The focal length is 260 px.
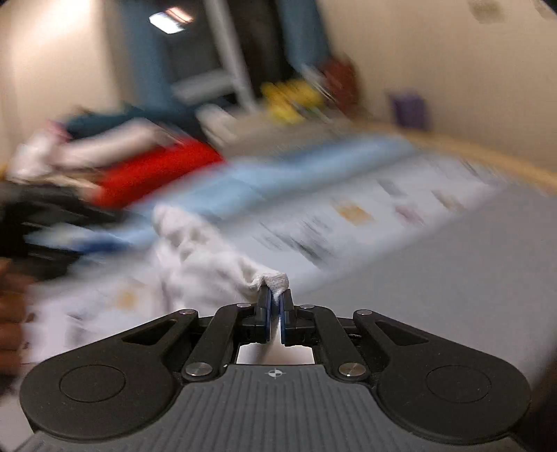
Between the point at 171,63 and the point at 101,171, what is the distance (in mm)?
1472

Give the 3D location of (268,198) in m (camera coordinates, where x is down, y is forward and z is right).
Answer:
(-0.113, 0.873, -0.029)

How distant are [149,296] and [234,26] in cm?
231.0

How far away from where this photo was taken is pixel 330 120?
1460mm

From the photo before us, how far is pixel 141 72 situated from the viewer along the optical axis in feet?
5.02

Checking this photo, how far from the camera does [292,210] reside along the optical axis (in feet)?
2.56

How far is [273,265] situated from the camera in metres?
0.56

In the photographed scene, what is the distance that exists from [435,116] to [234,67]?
5.503 feet

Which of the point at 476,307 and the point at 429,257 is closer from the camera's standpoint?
the point at 476,307

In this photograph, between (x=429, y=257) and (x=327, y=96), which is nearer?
(x=429, y=257)

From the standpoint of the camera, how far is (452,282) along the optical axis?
0.36m

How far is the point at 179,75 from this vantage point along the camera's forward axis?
1842 millimetres

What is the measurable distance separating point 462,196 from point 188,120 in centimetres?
106.0

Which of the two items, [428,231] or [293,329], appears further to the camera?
[428,231]

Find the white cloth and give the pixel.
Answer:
[205,264]

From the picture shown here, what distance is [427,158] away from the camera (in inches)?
34.31

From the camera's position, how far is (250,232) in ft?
2.40

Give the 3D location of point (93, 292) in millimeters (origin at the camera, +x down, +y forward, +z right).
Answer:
(191, 656, -577)
